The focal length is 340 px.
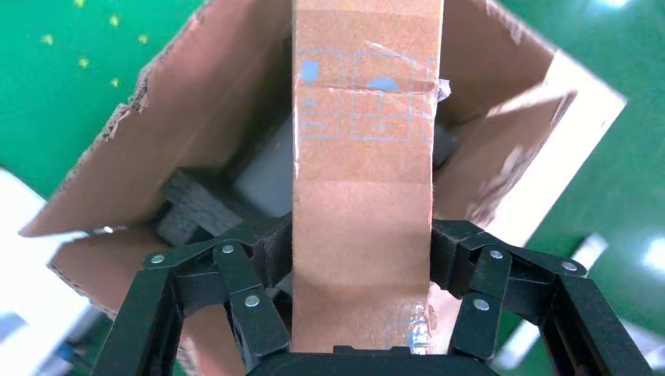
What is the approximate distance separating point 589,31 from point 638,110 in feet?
0.486

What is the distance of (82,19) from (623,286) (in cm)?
91.5

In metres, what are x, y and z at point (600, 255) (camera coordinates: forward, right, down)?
(0.543, 0.426, 0.103)

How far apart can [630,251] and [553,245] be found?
0.423 ft

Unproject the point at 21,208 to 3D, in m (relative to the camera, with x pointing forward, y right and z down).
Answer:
(0.492, -0.455, 0.025)

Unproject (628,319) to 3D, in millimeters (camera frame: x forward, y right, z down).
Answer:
(553, 479, 210)

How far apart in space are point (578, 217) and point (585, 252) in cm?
5.8

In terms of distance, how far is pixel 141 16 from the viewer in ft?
1.579

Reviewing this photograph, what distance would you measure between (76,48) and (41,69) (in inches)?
2.22

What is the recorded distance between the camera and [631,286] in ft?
1.791

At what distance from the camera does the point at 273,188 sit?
19.77 inches

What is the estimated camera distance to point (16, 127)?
0.483 m

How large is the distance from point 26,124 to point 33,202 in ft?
0.367

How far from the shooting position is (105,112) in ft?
1.603

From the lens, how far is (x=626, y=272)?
545mm

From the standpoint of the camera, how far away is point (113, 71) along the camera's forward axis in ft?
1.591

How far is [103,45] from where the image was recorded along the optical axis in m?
0.481

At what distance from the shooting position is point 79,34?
0.478 m
